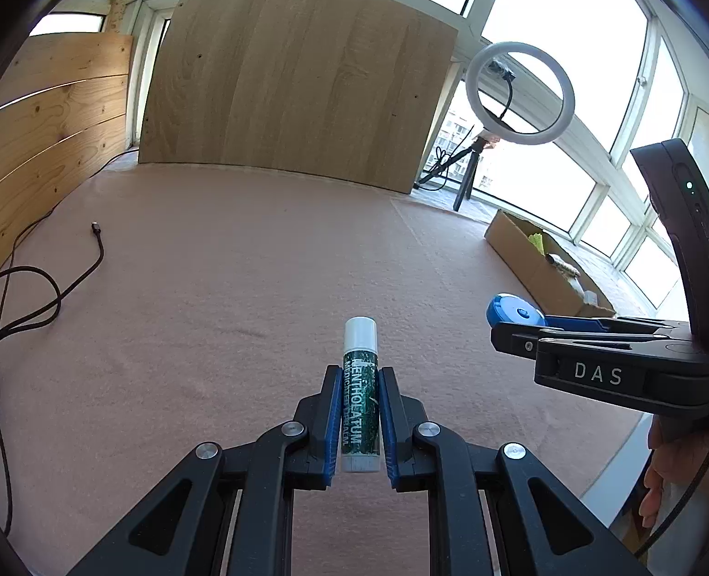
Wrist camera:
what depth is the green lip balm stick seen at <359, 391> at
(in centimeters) 10.5
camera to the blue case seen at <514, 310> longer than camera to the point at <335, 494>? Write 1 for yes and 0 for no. 1
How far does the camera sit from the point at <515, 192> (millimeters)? 821
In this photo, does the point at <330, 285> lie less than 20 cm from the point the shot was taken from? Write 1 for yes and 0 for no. 0
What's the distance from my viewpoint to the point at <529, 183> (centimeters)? 80.3
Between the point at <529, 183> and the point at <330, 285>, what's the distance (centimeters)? 90.9
